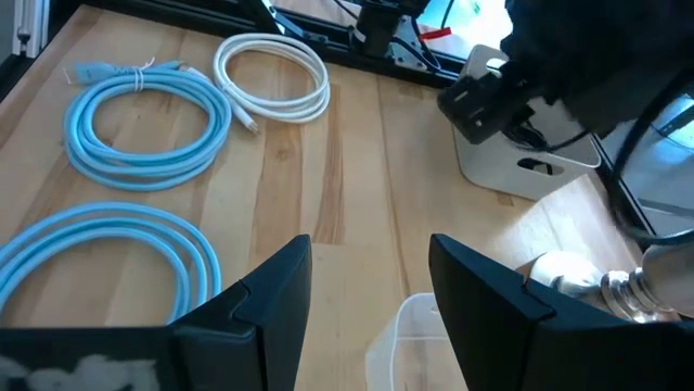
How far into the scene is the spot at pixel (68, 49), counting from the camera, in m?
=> About 0.367 m from the camera.
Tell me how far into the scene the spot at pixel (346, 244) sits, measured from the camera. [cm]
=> Looks like 33.6 cm.
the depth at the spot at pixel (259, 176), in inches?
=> The depth is 13.8 in.
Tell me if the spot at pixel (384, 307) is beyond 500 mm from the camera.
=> no
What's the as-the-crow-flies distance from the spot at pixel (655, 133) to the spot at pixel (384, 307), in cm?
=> About 319.3 cm.
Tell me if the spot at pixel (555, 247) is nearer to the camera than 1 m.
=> yes
